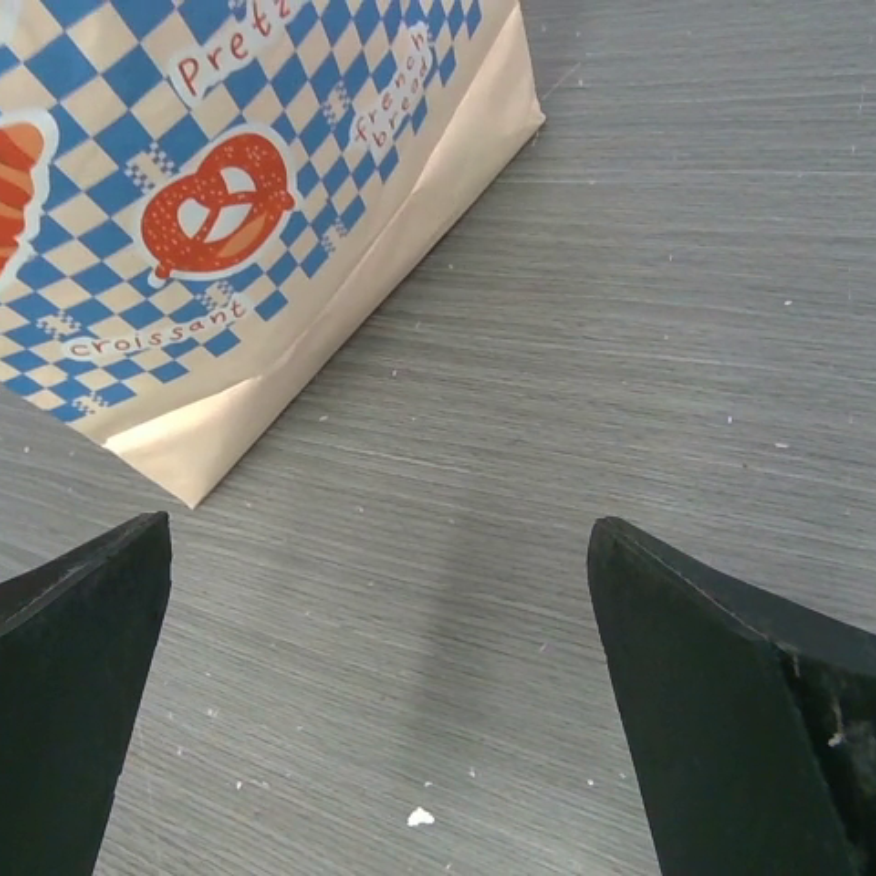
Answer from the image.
<question>Along the approach direction, how far must the gripper still advance to reach the bag seen at [143, 205] in cm? Leave out the unit.</question>
<answer>11.3</answer>
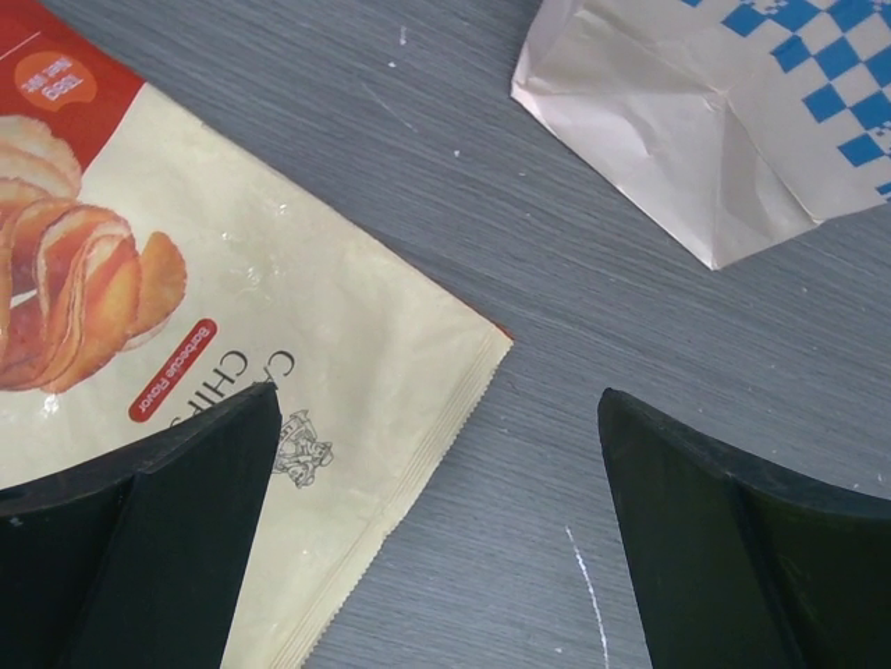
<question>Along the approach direction, how far must the gripper still advance to reach the bag seen at [738, 117] in cm? Leave out the unit.</question>
<answer>14.0</answer>
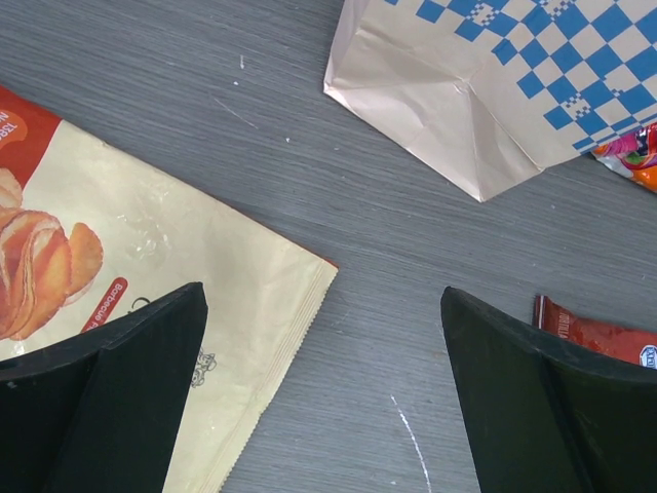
<question>Along the approach direction, how far must the gripper still advance to reach the paper bag seen at [496, 91] in cm? Leave out the unit.</question>
<answer>13.5</answer>
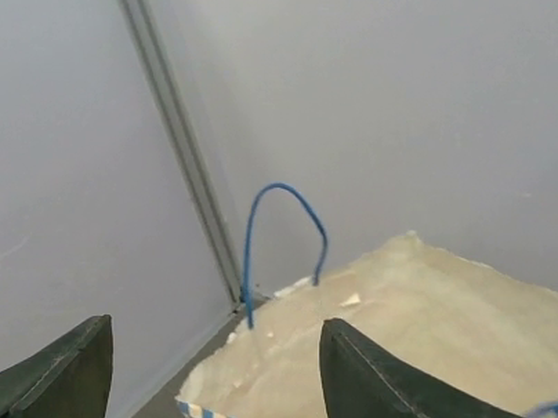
<question>Along the approach direction, how far must the gripper still advance to reach the bag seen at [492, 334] in cm? Leave out the unit.</question>
<answer>17.3</answer>
